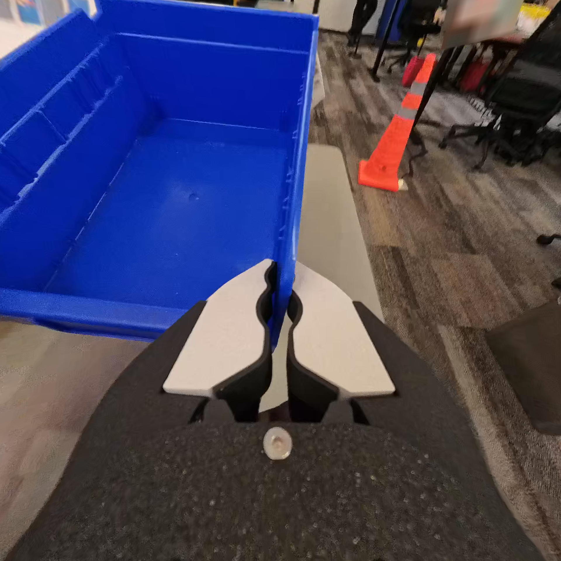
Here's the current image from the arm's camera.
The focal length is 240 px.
How far is the spot at 489,95 from the spot at 312,404, in inches? Tell me briefly. approx 108.9 inches
Which is nearer in depth, the spot at 312,404 or the spot at 342,224? Answer in a sentence. Pretty sure it's the spot at 312,404.
From the spot at 372,106, how far is the spot at 437,87, in inches? Tell me briefly. About 62.0 inches.
Find which of the spot at 166,396 and the spot at 31,199 lies farther from the camera. Tell me briefly. Farther: the spot at 31,199
